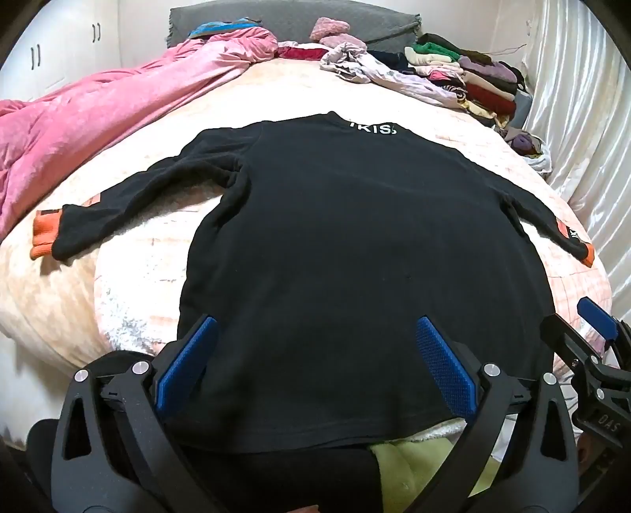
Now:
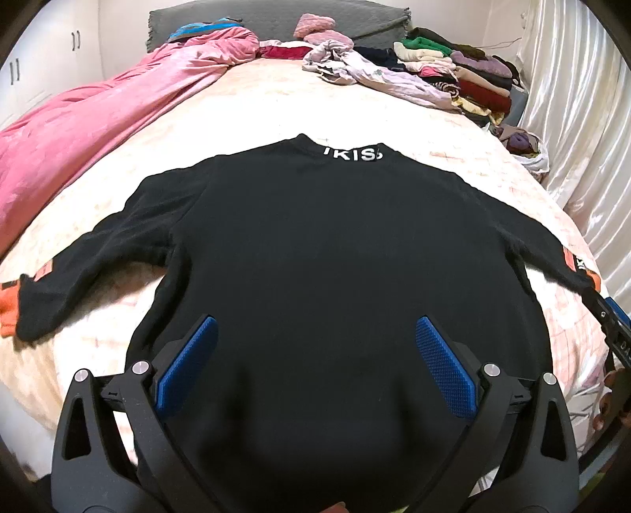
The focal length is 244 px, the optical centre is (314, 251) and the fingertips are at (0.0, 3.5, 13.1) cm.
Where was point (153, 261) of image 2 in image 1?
[218, 179]
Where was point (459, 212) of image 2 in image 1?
[459, 174]
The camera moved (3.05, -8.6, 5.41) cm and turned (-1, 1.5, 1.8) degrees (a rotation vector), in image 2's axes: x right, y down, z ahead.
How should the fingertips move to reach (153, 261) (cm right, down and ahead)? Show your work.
Match in image 1: (218, 179)
Lens distortion: too large to triangulate
Estimated depth ~ 17.9 cm
Right of the camera ~ -14.1 cm
Down from the camera ~ 0.9 cm
Offset = (right, down, depth) - fingertips = (-14.1, 0.9, 17.9) - (0.0, 3.5, 13.1) = (-14.1, -2.6, 4.8) cm
Between the fingers? no
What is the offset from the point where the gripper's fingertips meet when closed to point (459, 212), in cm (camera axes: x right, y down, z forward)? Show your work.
Match in image 1: (459, 174)
Lens distortion: too large to triangulate
Estimated depth ~ 27.7 cm
Right of the camera ~ 19.0 cm
Down from the camera ~ -5.1 cm
Offset = (right, down, depth) - fingertips = (19.0, -5.1, 27.7) - (0.0, 3.5, 13.1) = (19.0, -8.6, 14.6) cm
Between the fingers? no
